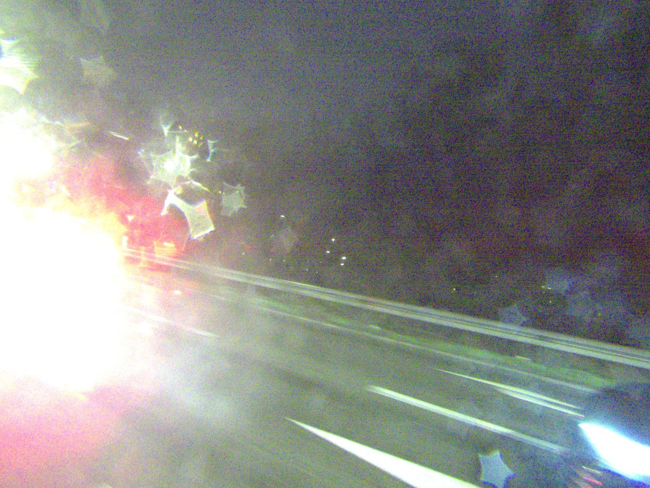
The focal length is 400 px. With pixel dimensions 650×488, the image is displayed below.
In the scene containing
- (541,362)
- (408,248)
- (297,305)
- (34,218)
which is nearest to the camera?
(34,218)

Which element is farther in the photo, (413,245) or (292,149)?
(413,245)

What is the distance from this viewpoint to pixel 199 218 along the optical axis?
105 feet

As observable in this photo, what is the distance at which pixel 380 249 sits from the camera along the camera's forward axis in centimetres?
1441

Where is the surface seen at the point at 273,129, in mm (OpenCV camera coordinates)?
(-379, -821, 3035)

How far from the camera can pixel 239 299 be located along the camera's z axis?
1160 centimetres

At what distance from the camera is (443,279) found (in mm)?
14890

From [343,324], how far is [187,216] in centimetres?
2434

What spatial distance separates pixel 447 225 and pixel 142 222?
28.7 metres

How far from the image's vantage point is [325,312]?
10688 millimetres

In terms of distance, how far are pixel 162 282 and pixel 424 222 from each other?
969cm

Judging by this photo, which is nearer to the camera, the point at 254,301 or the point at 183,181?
the point at 254,301

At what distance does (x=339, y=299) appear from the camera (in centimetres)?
1018

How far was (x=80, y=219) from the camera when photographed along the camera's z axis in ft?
22.3

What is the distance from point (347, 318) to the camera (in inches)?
410

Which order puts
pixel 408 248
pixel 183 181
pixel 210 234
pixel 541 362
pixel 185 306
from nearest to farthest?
pixel 541 362 → pixel 185 306 → pixel 408 248 → pixel 183 181 → pixel 210 234

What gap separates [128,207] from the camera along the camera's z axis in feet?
117

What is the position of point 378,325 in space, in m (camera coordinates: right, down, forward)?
(1.41, 2.03, 10.29)

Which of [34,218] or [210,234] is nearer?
[34,218]

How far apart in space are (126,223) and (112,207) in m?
1.62

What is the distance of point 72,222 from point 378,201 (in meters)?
24.2

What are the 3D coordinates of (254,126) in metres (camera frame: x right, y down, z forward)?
(-0.55, -0.89, 3.21)

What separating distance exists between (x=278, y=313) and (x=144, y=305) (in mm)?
3276
